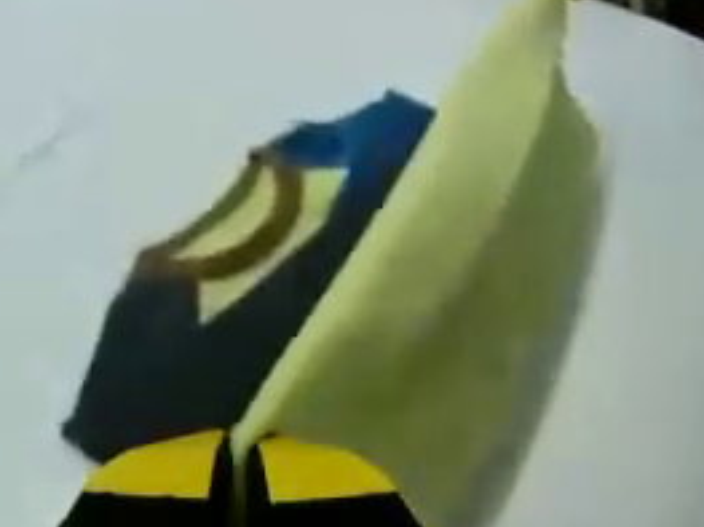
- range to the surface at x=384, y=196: 38.3 centimeters
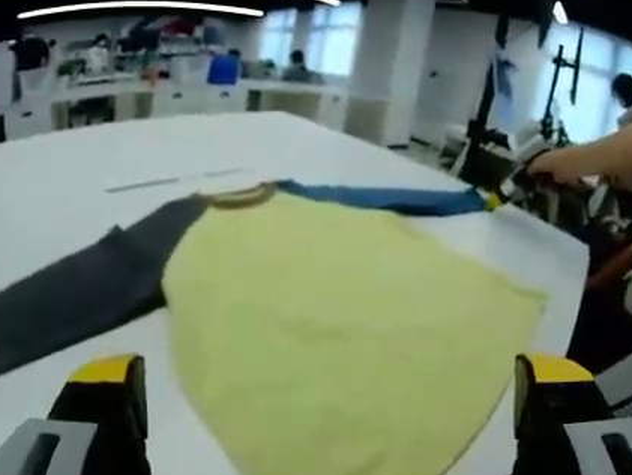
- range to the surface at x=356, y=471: 15.3 centimeters
